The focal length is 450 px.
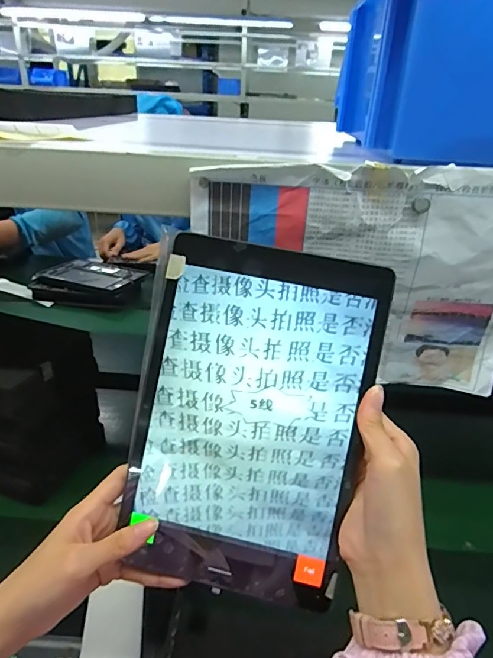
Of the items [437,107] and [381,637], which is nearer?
[381,637]

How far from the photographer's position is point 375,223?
37.8cm

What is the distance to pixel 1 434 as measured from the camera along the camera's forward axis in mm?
558

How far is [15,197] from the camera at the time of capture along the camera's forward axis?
0.385 m

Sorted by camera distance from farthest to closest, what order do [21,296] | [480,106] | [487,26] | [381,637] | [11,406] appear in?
[21,296] > [11,406] > [480,106] > [487,26] > [381,637]

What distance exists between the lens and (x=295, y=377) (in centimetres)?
33.5

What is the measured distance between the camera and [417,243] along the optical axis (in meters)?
0.383

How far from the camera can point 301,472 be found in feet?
1.090

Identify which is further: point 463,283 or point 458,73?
point 463,283

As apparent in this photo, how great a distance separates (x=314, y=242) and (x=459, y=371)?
205mm

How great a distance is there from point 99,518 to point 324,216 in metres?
0.302

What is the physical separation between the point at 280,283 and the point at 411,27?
0.694 ft

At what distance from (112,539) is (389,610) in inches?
7.61

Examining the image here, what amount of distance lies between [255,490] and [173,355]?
0.121 metres

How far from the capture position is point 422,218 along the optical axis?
374mm

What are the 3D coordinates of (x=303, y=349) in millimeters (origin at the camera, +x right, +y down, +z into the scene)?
(43, 15, 335)

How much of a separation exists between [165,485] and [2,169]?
29.9 centimetres

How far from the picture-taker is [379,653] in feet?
0.859

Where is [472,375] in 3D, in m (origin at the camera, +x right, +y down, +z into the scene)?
(0.228, 0.047, 0.449)

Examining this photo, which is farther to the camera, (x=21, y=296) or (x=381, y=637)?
(x=21, y=296)

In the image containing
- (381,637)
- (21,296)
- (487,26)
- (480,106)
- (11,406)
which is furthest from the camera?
(21,296)

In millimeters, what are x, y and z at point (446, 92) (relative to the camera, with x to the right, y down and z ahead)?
(162, -192, 361)

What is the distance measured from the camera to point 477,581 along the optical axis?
1.821 feet
